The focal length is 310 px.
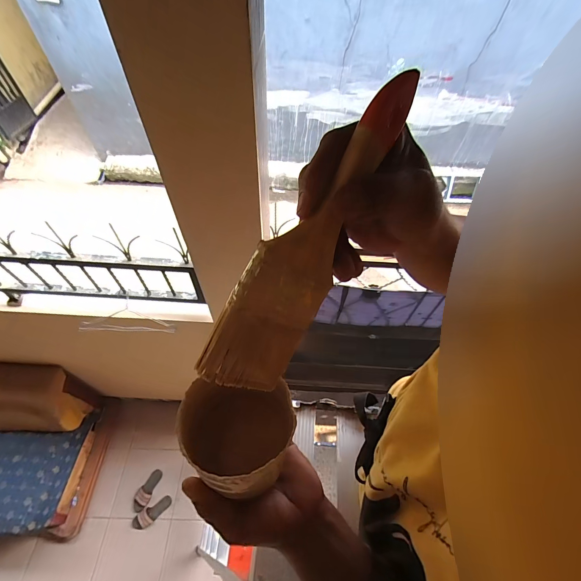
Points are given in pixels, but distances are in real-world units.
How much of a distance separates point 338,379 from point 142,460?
1507 mm

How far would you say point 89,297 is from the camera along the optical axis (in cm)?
127.8

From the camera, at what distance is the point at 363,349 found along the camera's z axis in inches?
78.75

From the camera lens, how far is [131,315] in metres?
1.313

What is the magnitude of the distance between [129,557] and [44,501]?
621 millimetres

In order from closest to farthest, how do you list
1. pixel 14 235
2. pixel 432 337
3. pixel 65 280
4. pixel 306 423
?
pixel 306 423, pixel 14 235, pixel 65 280, pixel 432 337

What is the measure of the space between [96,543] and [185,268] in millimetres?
2056

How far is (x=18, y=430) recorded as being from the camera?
1.928m

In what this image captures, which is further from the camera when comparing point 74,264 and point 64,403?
point 64,403

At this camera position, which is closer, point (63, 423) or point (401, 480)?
point (401, 480)

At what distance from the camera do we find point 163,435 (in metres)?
2.381

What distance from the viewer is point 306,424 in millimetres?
574

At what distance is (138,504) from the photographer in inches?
81.82

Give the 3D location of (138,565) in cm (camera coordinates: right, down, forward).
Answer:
(-91.2, 165.5, 196.6)

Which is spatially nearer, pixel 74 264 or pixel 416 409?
pixel 416 409

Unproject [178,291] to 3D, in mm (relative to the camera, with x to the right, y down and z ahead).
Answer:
(-460, 0, 1293)

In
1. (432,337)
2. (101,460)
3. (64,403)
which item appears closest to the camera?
(432,337)

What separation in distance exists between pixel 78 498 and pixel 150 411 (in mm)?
601

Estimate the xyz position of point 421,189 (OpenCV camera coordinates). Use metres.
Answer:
(0.081, -0.063, 0.188)

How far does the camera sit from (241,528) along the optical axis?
0.945ft

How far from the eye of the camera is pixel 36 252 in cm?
108.6

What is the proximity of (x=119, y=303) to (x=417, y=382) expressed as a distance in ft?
4.165

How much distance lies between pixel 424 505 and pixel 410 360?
1882mm
